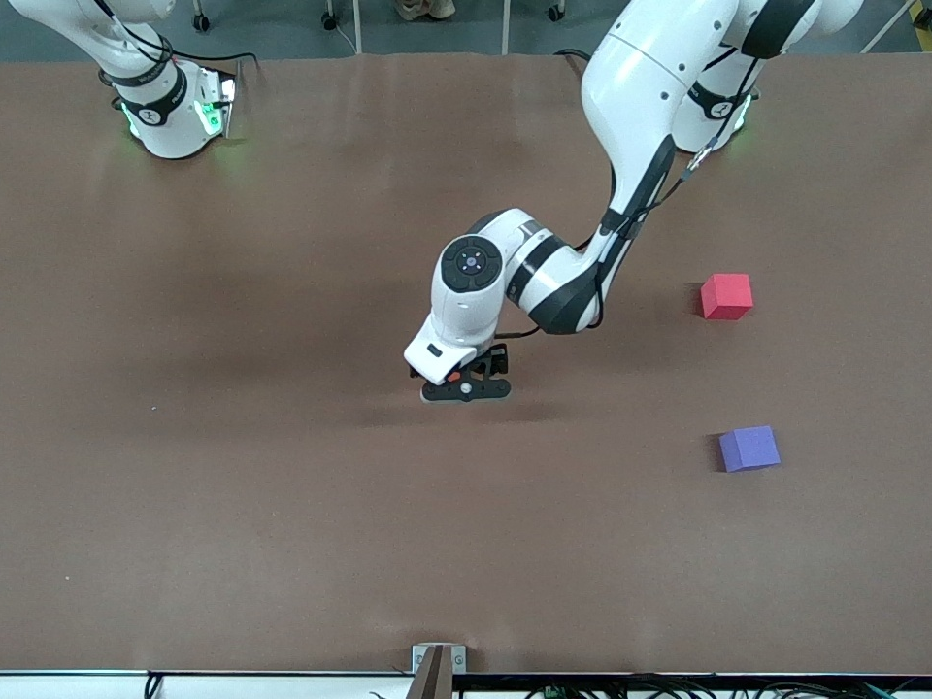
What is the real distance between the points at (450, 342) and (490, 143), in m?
0.627
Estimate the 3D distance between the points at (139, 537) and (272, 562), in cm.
22.3
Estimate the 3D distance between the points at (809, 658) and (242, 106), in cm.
141.6
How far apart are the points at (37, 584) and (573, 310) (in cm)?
92.9
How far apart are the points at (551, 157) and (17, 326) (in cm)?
105.9
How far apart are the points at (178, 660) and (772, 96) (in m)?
1.516
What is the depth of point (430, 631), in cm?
97.1
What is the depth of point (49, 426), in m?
1.101
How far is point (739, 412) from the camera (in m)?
1.091
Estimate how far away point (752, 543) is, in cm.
102.0
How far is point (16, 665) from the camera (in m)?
0.968
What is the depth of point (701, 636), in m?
0.969
